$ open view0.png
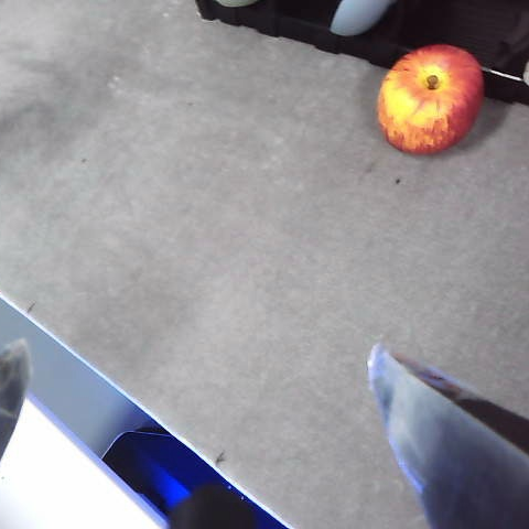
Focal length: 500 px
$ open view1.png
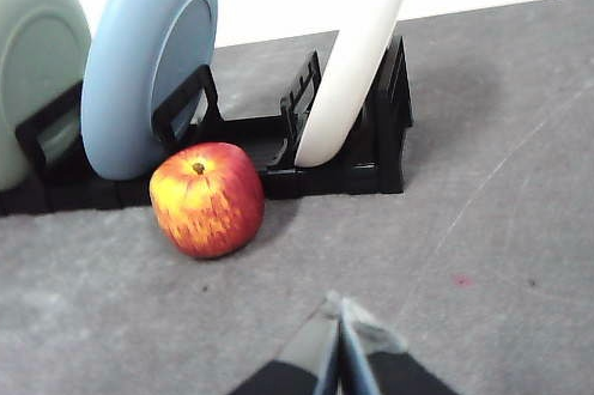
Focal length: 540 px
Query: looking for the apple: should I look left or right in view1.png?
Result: left
